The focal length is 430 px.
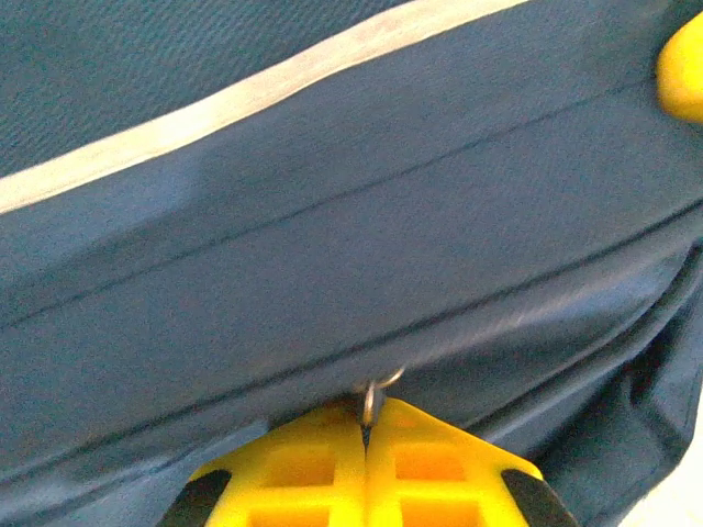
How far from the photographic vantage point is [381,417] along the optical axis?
0.265 ft

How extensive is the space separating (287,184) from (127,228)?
3.8 centimetres

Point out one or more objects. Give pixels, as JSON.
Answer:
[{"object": "small metal zipper ring", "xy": [370, 400]}]

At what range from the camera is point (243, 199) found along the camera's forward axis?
0.321 feet

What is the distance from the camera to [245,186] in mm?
98

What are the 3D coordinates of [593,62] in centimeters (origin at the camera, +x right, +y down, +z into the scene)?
(5.1, -4.2, 8.8)

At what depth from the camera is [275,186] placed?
9.8 cm

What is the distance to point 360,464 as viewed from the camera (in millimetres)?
65

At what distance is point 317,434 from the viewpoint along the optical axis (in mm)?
75

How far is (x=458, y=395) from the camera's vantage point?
106 mm

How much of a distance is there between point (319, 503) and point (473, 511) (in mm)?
21

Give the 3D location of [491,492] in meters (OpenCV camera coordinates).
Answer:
(0.019, 0.031, 0.057)

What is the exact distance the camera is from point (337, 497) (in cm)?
5.7

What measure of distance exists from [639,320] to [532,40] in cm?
7.0
